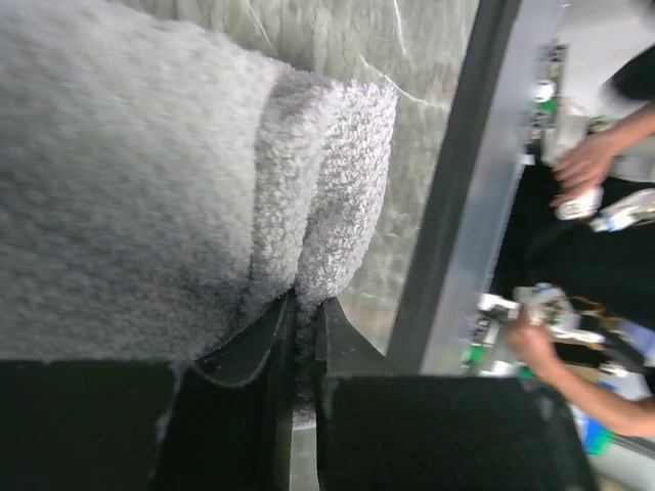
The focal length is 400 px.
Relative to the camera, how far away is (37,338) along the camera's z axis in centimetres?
8.8

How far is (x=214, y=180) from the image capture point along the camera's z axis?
0.104m

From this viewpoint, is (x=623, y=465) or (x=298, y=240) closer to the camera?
(x=298, y=240)

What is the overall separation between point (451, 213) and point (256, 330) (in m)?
0.303

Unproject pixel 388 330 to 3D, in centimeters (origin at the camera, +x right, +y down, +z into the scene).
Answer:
(4.8, 6.4, 31.0)

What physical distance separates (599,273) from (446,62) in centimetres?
78.8

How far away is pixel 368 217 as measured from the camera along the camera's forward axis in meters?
0.135

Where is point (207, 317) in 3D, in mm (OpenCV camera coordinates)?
(-35, 21, 118)

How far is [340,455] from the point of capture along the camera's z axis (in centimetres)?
3.0

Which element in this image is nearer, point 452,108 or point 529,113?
point 452,108

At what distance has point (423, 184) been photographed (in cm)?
28.8

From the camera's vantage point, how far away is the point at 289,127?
110 millimetres

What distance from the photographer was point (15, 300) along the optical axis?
0.082 meters

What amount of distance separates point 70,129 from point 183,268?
0.141ft

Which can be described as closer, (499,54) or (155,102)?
(155,102)

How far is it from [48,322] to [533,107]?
0.788 metres

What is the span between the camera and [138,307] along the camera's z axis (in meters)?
0.103

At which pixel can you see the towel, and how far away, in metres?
(328, 165), 0.123 metres
